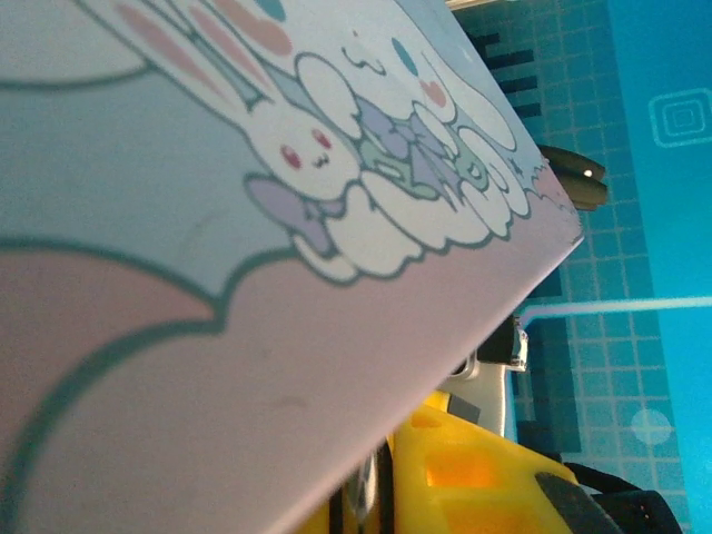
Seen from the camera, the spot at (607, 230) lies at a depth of 588mm.
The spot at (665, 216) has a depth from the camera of 571mm.
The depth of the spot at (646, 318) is 565mm.
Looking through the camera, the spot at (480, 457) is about 68mm away.
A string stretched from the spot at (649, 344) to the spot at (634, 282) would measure 83mm.
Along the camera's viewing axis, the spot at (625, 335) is 568mm out.
